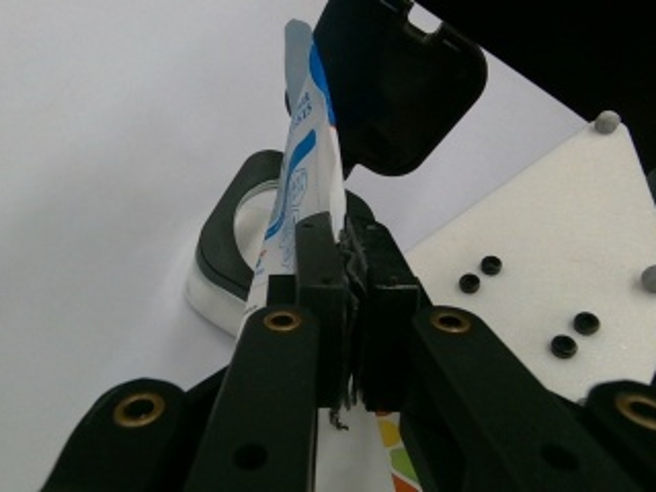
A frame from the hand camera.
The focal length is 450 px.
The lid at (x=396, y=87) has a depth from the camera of 0.19 metres.
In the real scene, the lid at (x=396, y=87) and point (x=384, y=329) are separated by 0.14 metres, point to point.
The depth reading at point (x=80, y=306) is 0.23 metres.
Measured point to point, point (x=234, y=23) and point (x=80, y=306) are 0.25 metres apart.
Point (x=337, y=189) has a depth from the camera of 0.12 metres.
